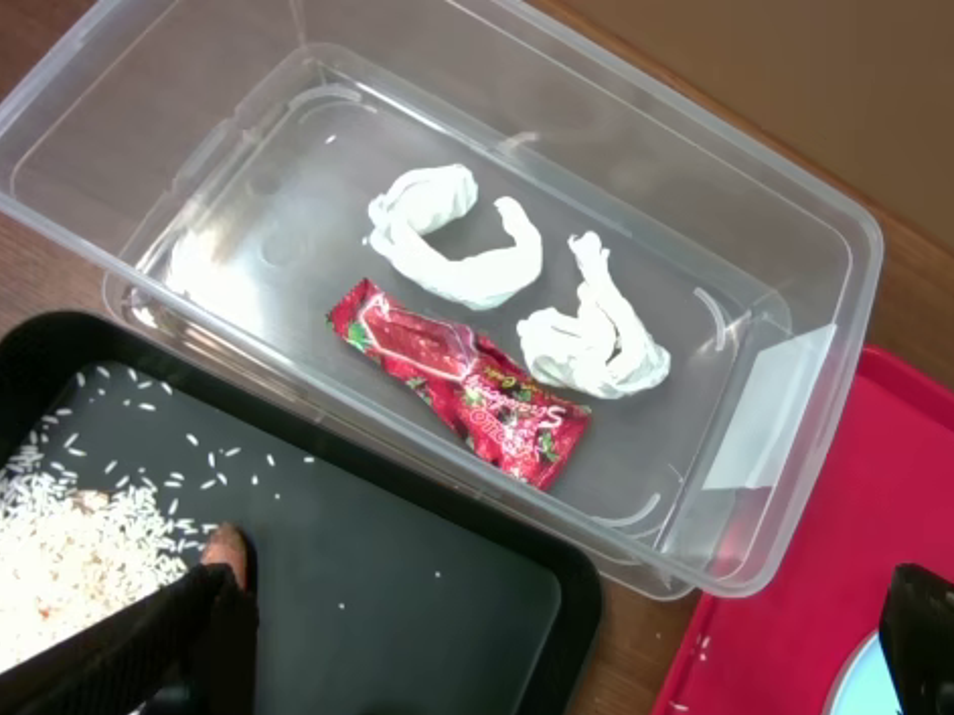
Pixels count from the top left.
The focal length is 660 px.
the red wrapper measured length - 14cm
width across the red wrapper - 4cm
